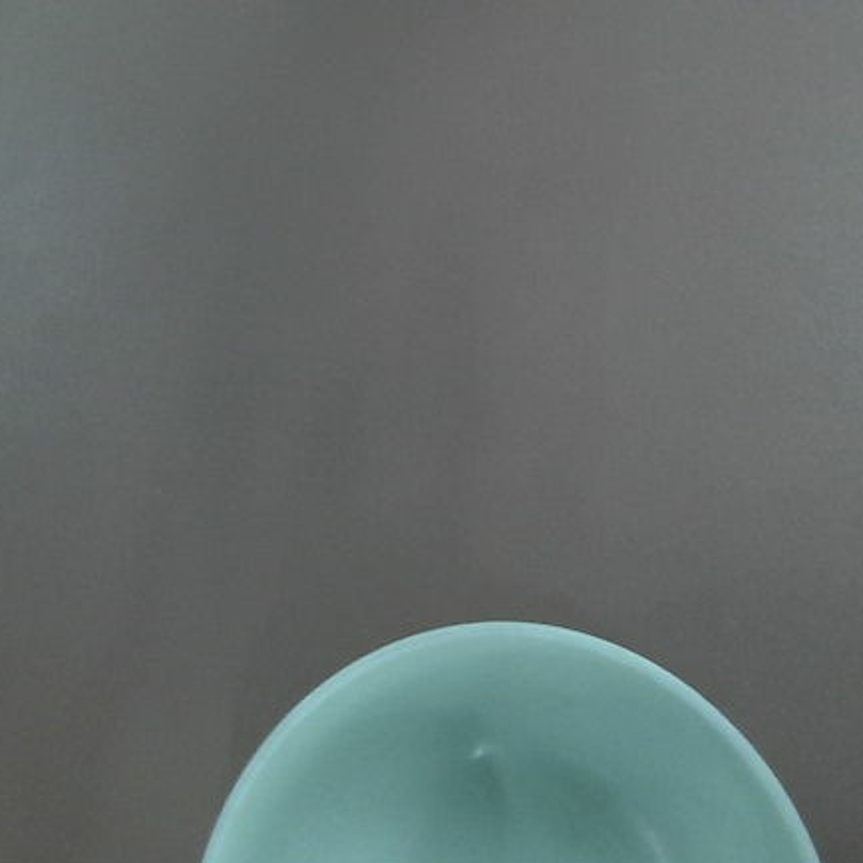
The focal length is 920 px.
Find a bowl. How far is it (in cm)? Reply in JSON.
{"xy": [410, 798], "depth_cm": 23.4}
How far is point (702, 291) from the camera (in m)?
0.291
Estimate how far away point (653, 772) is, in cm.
21.5
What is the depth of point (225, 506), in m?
0.297
